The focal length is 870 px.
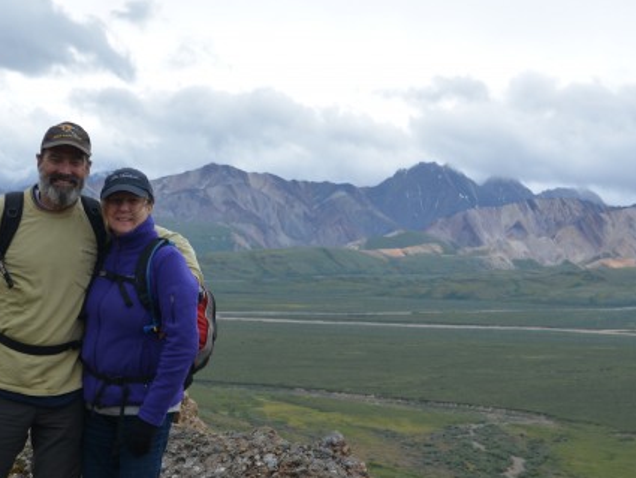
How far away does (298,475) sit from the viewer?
11.3 metres

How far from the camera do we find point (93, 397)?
25.9 feet

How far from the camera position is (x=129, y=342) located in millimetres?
7837

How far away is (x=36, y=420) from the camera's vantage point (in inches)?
316

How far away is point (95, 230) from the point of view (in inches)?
322

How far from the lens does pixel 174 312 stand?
7688 millimetres

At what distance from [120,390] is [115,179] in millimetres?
1945

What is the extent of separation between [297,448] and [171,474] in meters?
1.91

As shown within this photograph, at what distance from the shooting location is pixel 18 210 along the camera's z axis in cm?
792

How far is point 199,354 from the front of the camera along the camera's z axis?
8.11m

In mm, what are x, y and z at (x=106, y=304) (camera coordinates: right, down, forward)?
(-1957, 616, 7838)

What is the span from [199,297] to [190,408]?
30.5 feet

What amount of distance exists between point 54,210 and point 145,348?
1571 mm

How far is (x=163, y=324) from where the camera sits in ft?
25.3

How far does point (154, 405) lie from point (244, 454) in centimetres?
445

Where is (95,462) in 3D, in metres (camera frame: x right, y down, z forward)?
(-2.20, 2.20, 8.23)

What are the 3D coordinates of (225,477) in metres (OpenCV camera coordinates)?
(-1.26, 3.22, 11.43)
